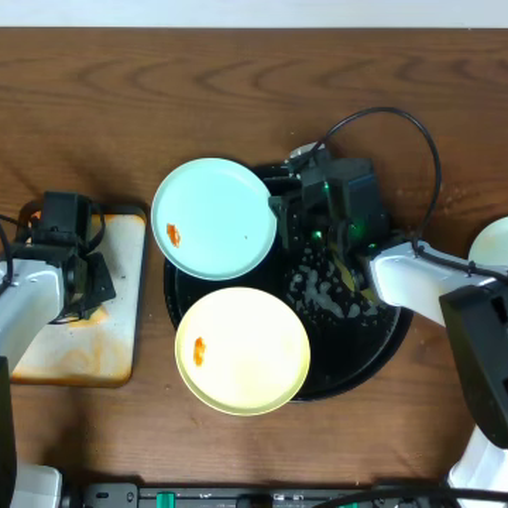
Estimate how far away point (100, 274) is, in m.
0.84
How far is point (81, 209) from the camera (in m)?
0.74
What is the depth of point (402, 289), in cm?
64.7
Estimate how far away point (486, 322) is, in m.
0.49
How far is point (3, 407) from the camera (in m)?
0.47
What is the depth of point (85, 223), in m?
0.75
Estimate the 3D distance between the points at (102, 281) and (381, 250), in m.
0.36
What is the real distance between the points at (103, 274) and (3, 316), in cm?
30.6
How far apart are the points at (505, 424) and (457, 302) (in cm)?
9.5
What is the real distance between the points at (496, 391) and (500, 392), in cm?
0.3
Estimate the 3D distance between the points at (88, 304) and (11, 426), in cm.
34.9
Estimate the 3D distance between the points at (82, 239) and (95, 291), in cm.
10.9
